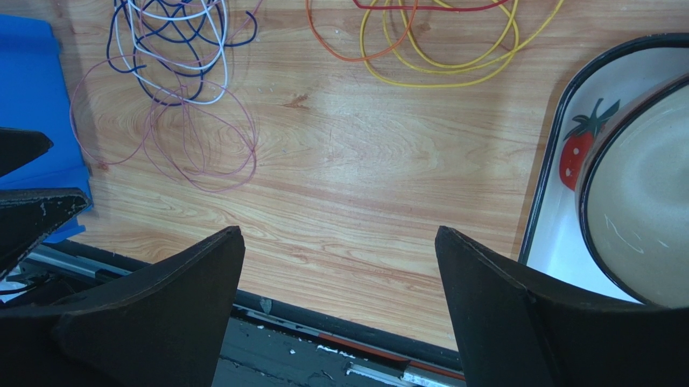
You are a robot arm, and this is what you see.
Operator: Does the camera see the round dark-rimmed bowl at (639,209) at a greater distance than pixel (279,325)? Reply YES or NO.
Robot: NO
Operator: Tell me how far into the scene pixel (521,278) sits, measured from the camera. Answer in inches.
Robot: 3.3 in
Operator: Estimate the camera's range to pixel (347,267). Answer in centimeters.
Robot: 31.8 cm
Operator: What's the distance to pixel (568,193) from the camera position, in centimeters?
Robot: 23.1 cm
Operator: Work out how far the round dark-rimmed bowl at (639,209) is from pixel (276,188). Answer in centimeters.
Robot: 26.5 cm
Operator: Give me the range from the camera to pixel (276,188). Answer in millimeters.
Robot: 320 mm
